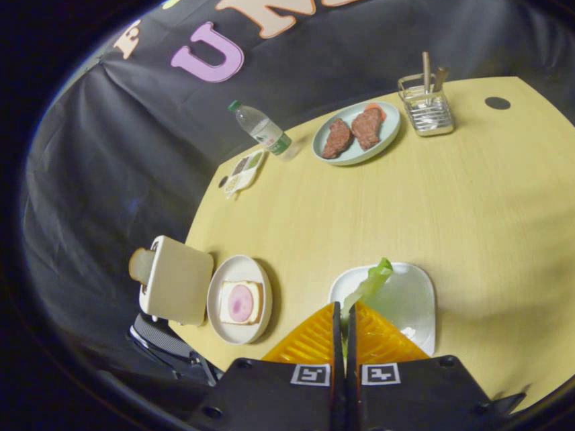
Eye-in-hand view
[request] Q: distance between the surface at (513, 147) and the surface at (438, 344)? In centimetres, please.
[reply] 37.2
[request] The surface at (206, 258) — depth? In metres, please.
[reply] 0.561
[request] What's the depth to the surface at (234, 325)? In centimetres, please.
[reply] 39.4
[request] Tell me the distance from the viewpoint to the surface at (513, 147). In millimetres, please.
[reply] 199
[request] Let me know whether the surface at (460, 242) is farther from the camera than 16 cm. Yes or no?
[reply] yes
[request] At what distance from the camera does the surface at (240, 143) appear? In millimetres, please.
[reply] 947
